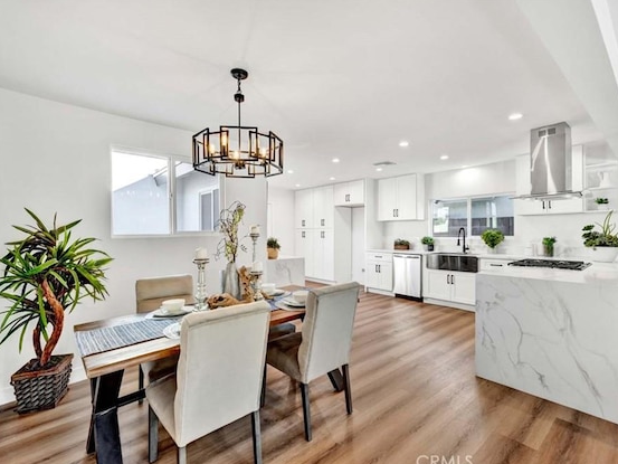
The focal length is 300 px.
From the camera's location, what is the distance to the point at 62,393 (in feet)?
8.01

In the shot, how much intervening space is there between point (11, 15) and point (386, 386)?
3490mm

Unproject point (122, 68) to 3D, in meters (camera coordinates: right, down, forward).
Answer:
(-1.31, -1.15, 2.12)

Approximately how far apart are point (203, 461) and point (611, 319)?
283 centimetres

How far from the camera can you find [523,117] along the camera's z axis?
304 centimetres

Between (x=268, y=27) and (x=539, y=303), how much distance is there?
9.13 ft

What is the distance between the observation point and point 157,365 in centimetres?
200

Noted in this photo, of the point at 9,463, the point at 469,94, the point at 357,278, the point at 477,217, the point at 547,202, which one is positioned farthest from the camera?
the point at 357,278

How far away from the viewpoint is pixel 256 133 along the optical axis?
1922mm

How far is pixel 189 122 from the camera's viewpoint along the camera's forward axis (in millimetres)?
3179

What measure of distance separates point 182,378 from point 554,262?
4.13 meters

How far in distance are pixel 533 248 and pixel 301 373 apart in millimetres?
4274

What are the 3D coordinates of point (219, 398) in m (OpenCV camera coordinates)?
(-0.45, 0.84, 1.51)

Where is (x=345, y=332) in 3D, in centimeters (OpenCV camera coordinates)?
(26, 71, 213)

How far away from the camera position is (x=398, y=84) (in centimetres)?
236

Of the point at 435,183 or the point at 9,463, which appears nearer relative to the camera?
the point at 9,463

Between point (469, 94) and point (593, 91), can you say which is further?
point (469, 94)

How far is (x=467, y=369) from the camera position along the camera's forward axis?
286 cm

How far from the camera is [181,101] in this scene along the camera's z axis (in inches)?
104

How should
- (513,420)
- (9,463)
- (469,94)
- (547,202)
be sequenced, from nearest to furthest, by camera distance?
(9,463), (513,420), (469,94), (547,202)

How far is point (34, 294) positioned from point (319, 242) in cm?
545

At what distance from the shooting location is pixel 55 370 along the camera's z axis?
2295 mm

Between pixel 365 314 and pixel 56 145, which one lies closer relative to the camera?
pixel 56 145
